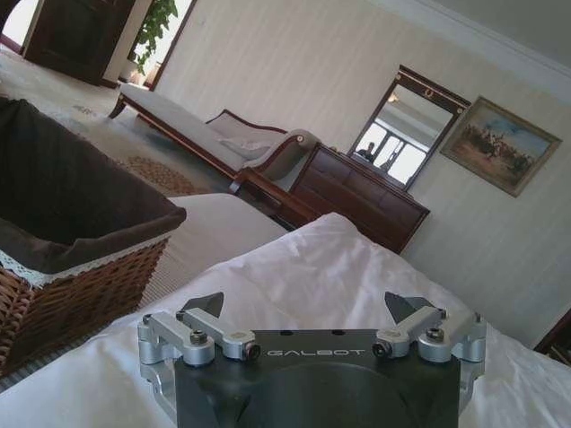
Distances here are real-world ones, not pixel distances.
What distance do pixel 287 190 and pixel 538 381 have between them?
2574 mm

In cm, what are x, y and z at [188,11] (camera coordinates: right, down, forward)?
(-106.1, -221.3, 385.9)

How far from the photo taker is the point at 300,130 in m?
2.993

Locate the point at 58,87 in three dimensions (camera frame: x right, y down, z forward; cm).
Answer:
(-218.2, -122.0, 339.8)

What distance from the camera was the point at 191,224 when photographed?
1150mm

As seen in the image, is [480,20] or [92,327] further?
[480,20]

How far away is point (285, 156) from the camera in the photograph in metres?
3.104

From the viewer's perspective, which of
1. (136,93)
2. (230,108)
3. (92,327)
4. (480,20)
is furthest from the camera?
(230,108)

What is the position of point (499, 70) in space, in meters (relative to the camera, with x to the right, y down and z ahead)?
(1.910, -1.282, 3.140)

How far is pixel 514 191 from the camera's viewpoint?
125.36 inches

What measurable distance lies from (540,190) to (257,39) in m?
3.095

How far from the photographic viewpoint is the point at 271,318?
527mm

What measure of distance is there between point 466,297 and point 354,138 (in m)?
1.886

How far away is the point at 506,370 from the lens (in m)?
1.048

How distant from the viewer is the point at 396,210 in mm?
3027

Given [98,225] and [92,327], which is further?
[98,225]

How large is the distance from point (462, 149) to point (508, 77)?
0.714 meters

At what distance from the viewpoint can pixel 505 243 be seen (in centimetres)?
324.4

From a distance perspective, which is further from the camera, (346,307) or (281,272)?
(346,307)

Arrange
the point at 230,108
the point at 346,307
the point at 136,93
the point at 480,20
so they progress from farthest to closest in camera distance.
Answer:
the point at 230,108, the point at 136,93, the point at 480,20, the point at 346,307

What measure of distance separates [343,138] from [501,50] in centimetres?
156.4

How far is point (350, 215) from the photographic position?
3135 mm

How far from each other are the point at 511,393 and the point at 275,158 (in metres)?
2.429
